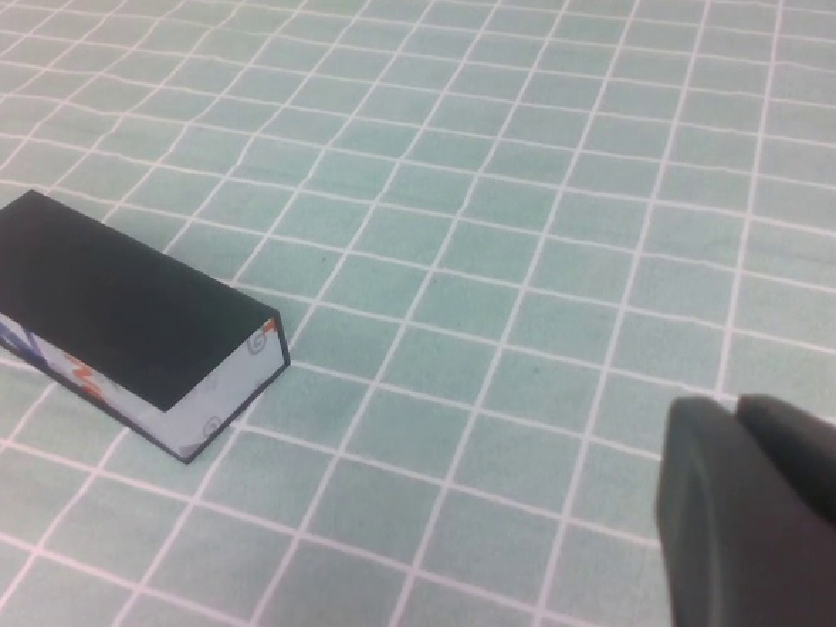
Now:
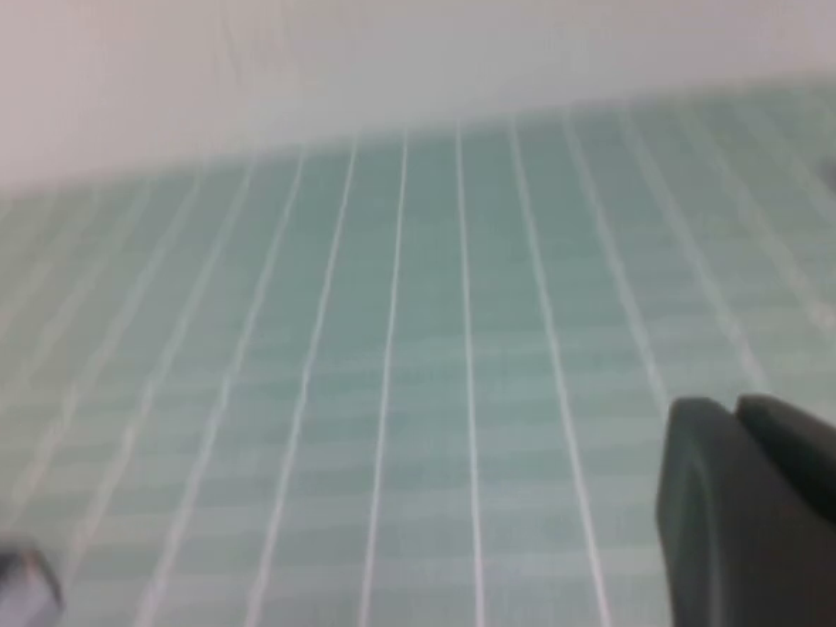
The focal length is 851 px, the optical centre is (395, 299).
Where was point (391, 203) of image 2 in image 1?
[690, 20]
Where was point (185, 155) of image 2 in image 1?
out of view
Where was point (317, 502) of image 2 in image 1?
[550, 331]
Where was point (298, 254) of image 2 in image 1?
[573, 55]
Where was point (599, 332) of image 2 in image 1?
out of view
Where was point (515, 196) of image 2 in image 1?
out of view
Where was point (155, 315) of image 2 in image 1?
[412, 84]
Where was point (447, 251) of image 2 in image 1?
[746, 94]
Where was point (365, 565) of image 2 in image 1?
[590, 410]
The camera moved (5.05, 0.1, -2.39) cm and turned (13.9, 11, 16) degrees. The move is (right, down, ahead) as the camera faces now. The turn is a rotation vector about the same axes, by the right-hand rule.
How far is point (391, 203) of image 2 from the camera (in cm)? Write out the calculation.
Same point in image 1: (690, 20)
Lens distortion: small
With the camera's turn undone = (690, 20) rotated by (-13.9, -11, -16) degrees = (455, 198)
Parallax in x = 455 − 391 = 64 px
Pixels from centre = 455 − 395 = 60 px
Depth = (focal length × move right − pixels from centre × move ahead) / parallax = (851 × 5.05 − 60 × (-2.39)) / 64 = (4297.55 − (-143.4)) / 64 = 4440.95 / 64 = 69.4 cm
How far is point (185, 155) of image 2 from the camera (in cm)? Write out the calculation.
Same point in image 1: out of view, so can't triangulate
Depth by eye ≈ 79.9 cm
